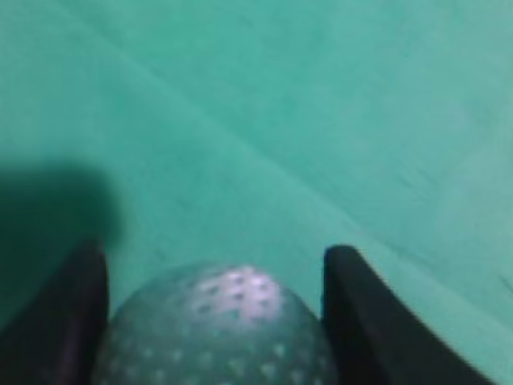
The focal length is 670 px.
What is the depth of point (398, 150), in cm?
18.8
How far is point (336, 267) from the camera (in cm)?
10.5
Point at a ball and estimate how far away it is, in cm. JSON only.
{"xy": [215, 359], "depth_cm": 9.6}
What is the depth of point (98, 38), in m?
0.186
